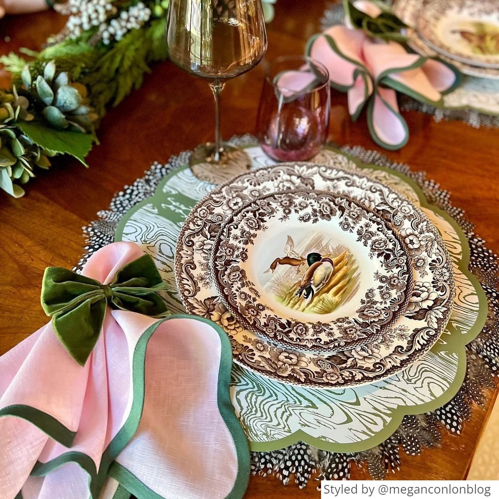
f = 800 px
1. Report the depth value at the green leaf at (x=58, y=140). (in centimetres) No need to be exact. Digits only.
85
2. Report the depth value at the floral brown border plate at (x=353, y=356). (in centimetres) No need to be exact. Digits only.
70
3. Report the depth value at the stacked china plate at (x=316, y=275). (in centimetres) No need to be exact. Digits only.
77
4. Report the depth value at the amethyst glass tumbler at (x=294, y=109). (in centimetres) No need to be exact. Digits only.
86
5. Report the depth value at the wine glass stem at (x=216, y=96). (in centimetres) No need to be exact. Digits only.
84
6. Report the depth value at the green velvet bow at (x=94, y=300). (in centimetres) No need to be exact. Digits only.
70
